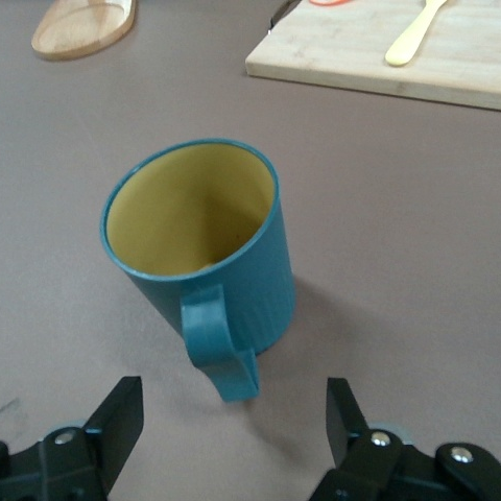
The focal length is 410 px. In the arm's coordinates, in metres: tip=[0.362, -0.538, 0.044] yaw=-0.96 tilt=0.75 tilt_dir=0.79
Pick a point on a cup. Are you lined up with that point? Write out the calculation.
Cup: at (198, 256)
Where the gripper would land if lowered straight down: (257, 438)
Error right in the picture ≈ -0.030 m
Error up in the picture ≈ 0.100 m
Picture right, in the arm's axes = (cos(yaw), sin(yaw)) = (cos(-0.96), sin(-0.96)) = (0.574, -0.819)
Picture up, in the arm's axes = (-sin(yaw), cos(yaw)) = (0.819, 0.574)
Move = error right * picture right + error up * picture up = -0.030 * (0.574, -0.819) + 0.100 * (0.819, 0.574) = (0.065, 0.082) m
Target = tip + move = (0.362, -0.538) + (0.065, 0.082) = (0.427, -0.456) m
Distance to move = sqrt(0.065^2 + 0.082^2) = 0.105 m
Lined up (within 0.02 m)? 0.105 >= 0.02, so no
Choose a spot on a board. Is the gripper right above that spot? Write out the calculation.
Board: at (444, 52)
Where the gripper would land if lowered straight down: (257, 438)
Error right in the picture ≈ 0.170 m
Error up in the picture ≈ 0.297 m
Picture right, in the arm's axes = (cos(yaw), sin(yaw)) = (cos(-0.96), sin(-0.96)) = (0.574, -0.819)
Picture up, in the arm's axes = (-sin(yaw), cos(yaw)) = (0.819, 0.574)
Move = error right * picture right + error up * picture up = 0.170 * (0.574, -0.819) + 0.297 * (0.819, 0.574) = (0.341, 0.031) m
Target = tip + move = (0.362, -0.538) + (0.341, 0.031) = (0.703, -0.507) m
Distance to move = sqrt(0.341^2 + 0.031^2) = 0.342 m
Lined up (within 0.02 m)? 0.342 >= 0.02, so no
